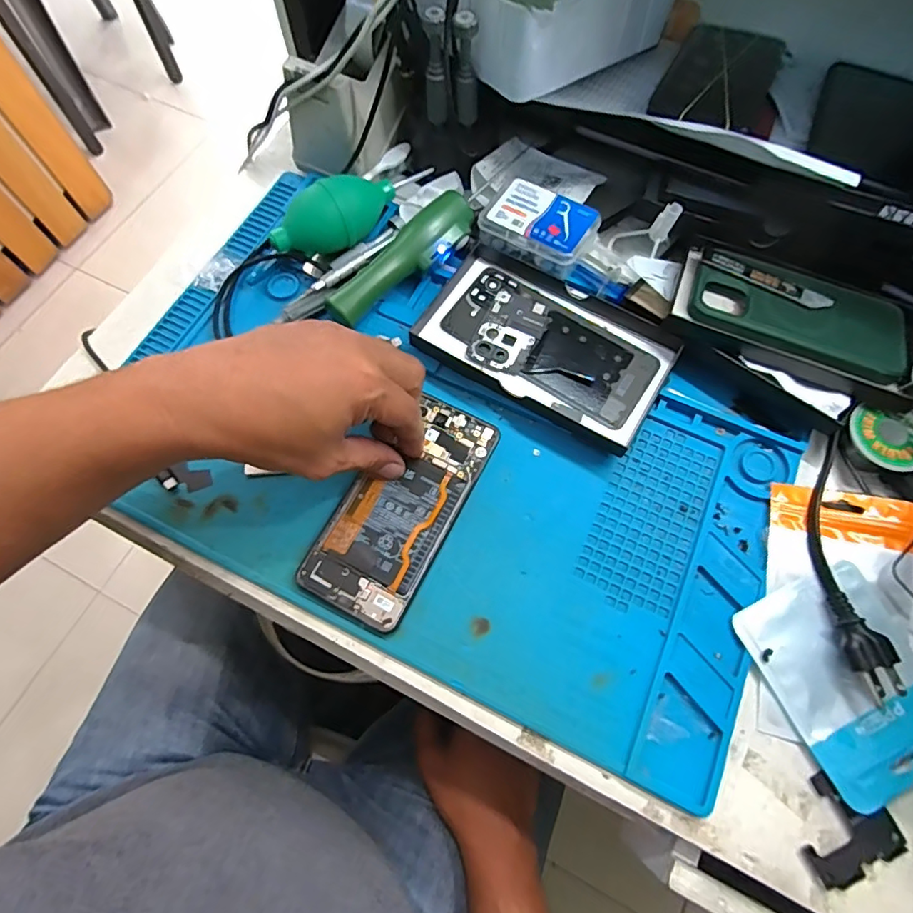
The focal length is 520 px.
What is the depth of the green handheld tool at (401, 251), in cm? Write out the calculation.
Opposite edges: (331, 315), (468, 202)
Actual size parallel to the image plane ≈ 13.8 cm
Size in pixels = √((468 - 331)² + (315 - 202)²) = 178 px
Distance from the camera = focal length · actual size / size in pixels = 520 · 13.8 / 178 = 40.3 cm
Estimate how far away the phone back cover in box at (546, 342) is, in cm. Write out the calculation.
Opposite edges: (440, 292), (655, 399)
Actual size parallel to the image plane ≈ 18.3 cm
Size in pixels = √((655 - 440)² + (399 - 292)²) = 240 px
Distance from the camera = focal length · actual size / size in pixels = 520 · 18.3 / 240 = 39.6 cm
